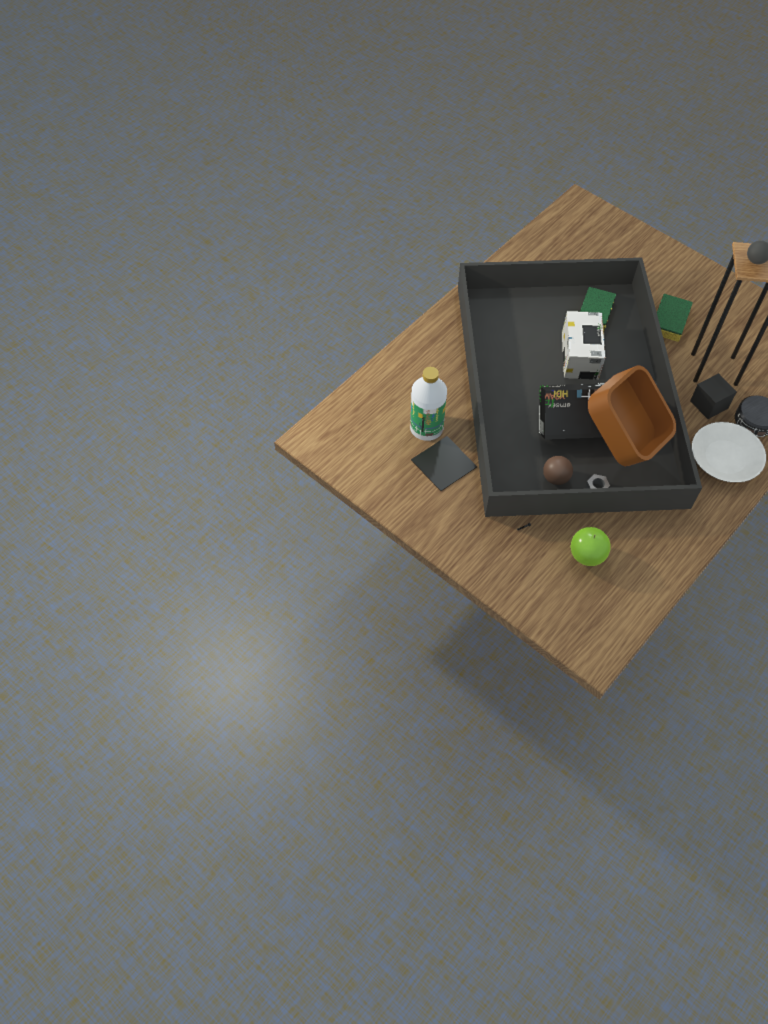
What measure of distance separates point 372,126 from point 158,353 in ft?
4.05

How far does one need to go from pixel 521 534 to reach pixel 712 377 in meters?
0.53

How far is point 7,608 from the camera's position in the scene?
2460mm

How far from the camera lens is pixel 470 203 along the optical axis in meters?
3.25

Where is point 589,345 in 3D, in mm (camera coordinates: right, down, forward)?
(422, -342, 1984)

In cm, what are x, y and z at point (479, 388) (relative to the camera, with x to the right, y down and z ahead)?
(19.0, -24.6, 192.3)

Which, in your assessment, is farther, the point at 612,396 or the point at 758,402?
the point at 758,402

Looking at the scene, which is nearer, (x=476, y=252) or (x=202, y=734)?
(x=202, y=734)

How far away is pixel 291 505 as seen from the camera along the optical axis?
262.5 centimetres

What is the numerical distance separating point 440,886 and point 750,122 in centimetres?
286.5

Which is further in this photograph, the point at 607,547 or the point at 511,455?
the point at 511,455

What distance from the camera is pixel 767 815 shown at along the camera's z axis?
7.224ft

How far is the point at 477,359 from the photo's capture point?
6.742 ft

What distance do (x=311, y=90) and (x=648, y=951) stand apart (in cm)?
302.1

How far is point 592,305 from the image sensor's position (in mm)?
2103

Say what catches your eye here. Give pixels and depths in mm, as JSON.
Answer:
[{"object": "sponge", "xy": [673, 316], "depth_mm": 2088}, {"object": "tile", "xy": [443, 463], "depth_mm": 1916}]

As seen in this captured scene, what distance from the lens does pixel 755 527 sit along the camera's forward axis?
8.522 feet

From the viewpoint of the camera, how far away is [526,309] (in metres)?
2.13
